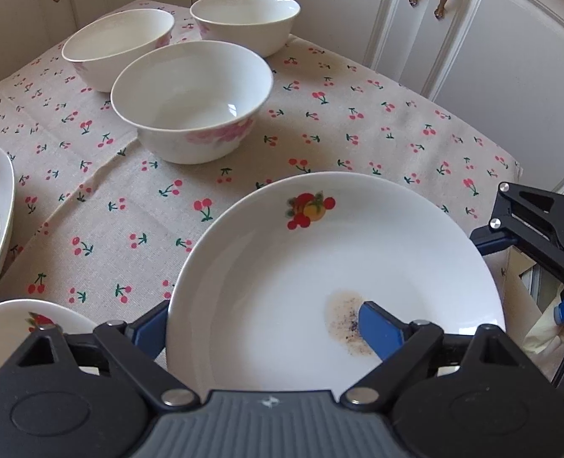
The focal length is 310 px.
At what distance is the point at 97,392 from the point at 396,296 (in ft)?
0.52

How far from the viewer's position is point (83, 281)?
0.16 m

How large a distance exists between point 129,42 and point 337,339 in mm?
338

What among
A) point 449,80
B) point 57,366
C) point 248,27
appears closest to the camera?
point 57,366

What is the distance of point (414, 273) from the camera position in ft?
0.58

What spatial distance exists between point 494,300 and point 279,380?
12.7cm

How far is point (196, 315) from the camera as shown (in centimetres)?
13.8

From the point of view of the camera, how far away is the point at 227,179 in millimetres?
212

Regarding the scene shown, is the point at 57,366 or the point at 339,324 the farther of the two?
the point at 339,324

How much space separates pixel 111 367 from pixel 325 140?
215mm

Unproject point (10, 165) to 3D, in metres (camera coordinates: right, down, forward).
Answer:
(-0.196, -0.047, 0.161)

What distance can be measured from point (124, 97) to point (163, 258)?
11.3 centimetres

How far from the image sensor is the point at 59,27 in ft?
1.46

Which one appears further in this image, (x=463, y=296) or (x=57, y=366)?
(x=463, y=296)

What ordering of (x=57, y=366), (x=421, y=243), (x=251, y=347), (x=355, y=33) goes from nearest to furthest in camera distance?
1. (x=57, y=366)
2. (x=251, y=347)
3. (x=421, y=243)
4. (x=355, y=33)

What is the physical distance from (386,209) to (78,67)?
0.27 metres

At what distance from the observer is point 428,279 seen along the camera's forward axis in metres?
0.17

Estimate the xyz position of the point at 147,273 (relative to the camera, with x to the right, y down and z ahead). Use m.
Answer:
(-0.079, 0.026, 0.172)

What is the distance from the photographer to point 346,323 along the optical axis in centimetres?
16.1

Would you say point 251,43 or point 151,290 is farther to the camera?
point 251,43

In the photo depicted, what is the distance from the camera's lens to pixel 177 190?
203mm

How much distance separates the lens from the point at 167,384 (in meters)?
0.06

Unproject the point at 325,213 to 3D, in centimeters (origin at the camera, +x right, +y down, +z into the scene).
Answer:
(2.5, -0.9, 17.8)
